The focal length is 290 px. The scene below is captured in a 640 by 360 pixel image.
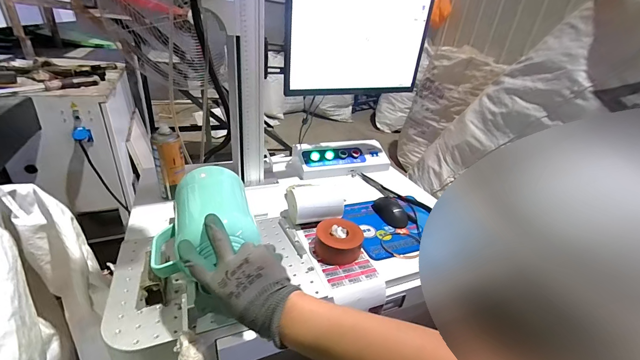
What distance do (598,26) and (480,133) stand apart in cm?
44.7

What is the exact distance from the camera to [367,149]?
3.312 feet

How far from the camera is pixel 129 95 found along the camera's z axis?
1.522m

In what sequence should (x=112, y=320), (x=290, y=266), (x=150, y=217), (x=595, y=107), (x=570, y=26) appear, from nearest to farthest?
(x=112, y=320) < (x=290, y=266) < (x=150, y=217) < (x=570, y=26) < (x=595, y=107)

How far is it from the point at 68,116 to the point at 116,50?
40.88 inches

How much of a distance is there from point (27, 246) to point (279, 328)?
635 mm

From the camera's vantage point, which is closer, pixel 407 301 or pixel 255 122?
pixel 407 301

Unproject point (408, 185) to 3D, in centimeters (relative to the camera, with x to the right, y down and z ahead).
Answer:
(30.3, 1.9, 97.4)

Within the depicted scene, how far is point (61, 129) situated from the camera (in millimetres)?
1000

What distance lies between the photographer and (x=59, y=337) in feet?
2.317

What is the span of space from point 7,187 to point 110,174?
0.600m

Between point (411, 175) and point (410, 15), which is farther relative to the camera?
point (411, 175)

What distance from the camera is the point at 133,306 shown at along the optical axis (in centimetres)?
44.2

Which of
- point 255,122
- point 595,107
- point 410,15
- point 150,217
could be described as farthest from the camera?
point 595,107

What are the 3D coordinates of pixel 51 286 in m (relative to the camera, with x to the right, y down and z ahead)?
(-0.615, 0.243, 0.655)

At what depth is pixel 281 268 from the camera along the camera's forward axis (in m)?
0.371

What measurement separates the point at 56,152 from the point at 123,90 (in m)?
0.537

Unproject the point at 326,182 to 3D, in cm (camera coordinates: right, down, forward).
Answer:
(1.9, 0.7, 85.4)

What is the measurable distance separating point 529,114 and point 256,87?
94.5 centimetres

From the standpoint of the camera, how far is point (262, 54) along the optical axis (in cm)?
66.1

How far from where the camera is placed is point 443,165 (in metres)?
1.142

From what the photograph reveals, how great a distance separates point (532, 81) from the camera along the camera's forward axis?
1.047 metres

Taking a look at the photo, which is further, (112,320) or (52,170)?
(52,170)
